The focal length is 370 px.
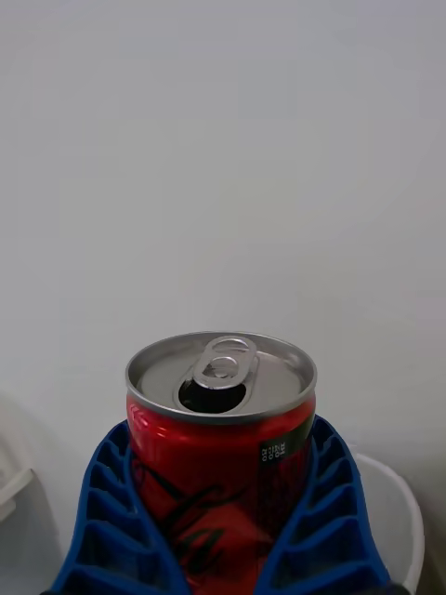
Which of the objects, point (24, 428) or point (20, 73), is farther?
point (24, 428)

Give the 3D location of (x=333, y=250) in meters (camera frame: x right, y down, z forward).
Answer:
(0.098, -0.042, 0.319)

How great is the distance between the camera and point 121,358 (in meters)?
0.482

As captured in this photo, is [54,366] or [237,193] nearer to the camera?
[237,193]

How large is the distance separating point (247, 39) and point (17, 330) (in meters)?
0.515

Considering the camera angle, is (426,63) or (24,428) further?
(24,428)

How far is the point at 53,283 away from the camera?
1.655 feet

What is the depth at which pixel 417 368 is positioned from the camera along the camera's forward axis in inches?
12.01

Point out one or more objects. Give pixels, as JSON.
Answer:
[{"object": "red can", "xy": [221, 437]}]

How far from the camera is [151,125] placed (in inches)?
14.58

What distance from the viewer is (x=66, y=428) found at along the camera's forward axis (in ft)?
1.921

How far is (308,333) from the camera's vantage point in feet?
1.140

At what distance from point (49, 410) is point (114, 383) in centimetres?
17.5

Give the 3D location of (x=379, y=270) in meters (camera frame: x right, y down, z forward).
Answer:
(0.133, -0.024, 0.305)

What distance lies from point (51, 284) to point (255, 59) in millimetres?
378

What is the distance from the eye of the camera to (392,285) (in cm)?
30.3

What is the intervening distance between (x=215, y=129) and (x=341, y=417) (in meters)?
0.300

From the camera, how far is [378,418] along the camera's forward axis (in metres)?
0.330
